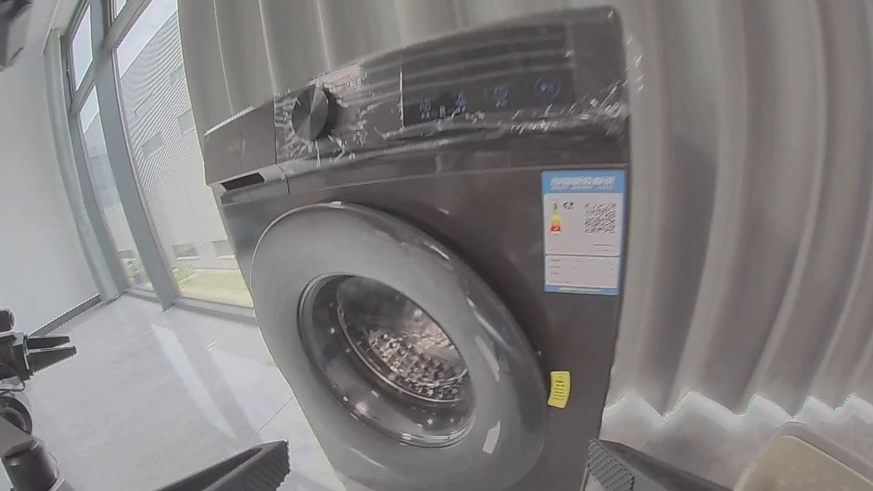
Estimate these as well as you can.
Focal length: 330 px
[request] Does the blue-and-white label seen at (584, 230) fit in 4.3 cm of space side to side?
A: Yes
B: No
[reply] B
